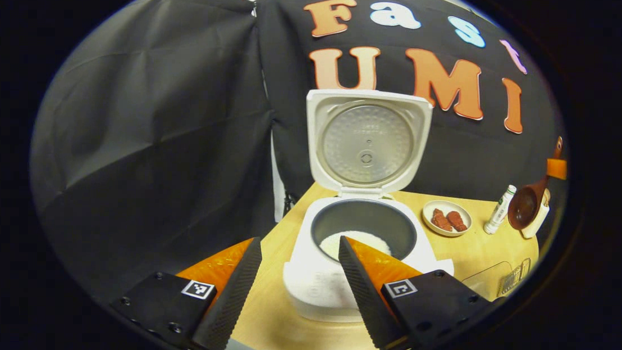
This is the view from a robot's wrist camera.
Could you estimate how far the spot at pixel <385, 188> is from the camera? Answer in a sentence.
The depth is 39.3cm.
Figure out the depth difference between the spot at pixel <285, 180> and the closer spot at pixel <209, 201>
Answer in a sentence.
The spot at pixel <285, 180> sits 43.7cm further back.
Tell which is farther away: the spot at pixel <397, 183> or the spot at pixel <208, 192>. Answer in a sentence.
The farther one is the spot at pixel <208, 192>.
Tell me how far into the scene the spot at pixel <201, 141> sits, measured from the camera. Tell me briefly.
Approximately 57.9cm.
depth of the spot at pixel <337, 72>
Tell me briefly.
Around 68.5cm.
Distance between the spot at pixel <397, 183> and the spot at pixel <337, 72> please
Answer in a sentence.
I get 63.3cm.
